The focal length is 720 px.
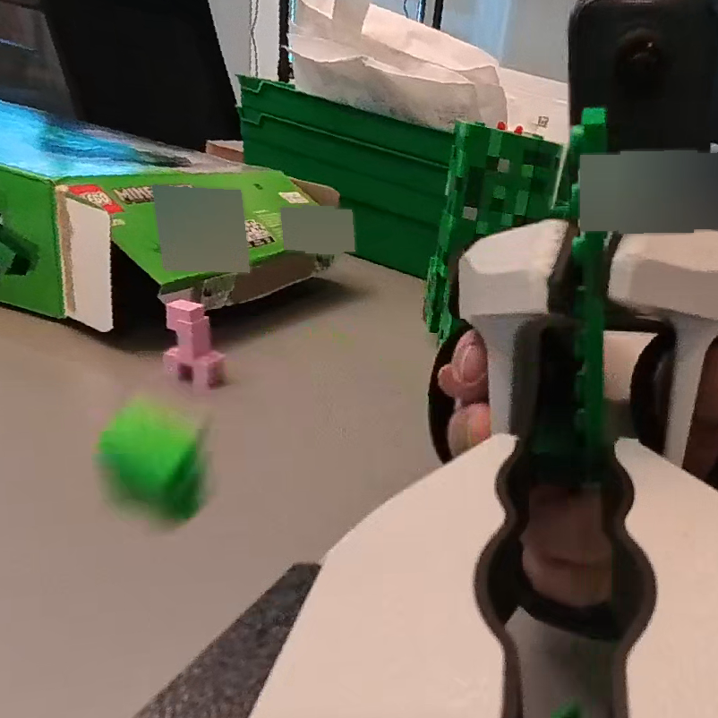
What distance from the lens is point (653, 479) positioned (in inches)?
4.07

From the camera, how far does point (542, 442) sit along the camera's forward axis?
13.7 cm

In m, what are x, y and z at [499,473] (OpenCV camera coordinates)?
(0.022, 0.018, 0.111)

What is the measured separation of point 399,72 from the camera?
655 millimetres

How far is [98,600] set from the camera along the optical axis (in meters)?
0.25

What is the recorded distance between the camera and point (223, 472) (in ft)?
1.09

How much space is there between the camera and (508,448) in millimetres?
117

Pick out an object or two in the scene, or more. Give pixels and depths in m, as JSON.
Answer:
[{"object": "green plate assembly", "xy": [581, 354], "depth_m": 0.117}]

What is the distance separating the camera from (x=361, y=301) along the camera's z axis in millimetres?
610

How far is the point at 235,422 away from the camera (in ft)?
1.25

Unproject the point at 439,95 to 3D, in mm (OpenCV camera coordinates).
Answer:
(72, -205, 630)
